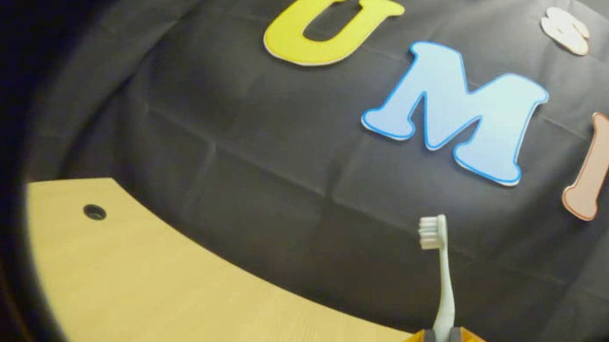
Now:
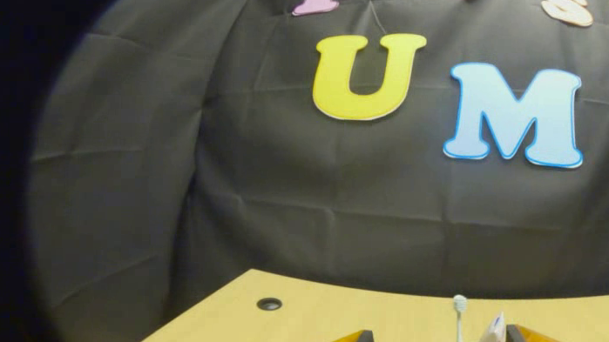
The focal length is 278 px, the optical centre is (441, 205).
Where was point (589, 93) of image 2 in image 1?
[553, 113]
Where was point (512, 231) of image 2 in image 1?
[404, 238]
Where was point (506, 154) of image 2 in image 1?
[431, 144]
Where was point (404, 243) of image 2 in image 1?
[270, 211]
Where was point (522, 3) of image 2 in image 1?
[522, 13]
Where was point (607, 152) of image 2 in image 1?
[552, 183]
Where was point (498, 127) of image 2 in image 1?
[435, 113]
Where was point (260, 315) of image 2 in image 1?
[77, 217]
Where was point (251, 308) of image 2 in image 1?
[76, 207]
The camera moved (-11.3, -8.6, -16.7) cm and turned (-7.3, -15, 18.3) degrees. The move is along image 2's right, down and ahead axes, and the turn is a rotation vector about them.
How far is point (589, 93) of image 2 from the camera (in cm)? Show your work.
Match in image 1: (553, 113)
Lens distortion: too large to triangulate
Estimated depth ≈ 75.0 cm
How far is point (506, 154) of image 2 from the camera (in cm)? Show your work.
Match in image 1: (431, 144)
Lens distortion: too large to triangulate
Estimated depth ≈ 78.1 cm
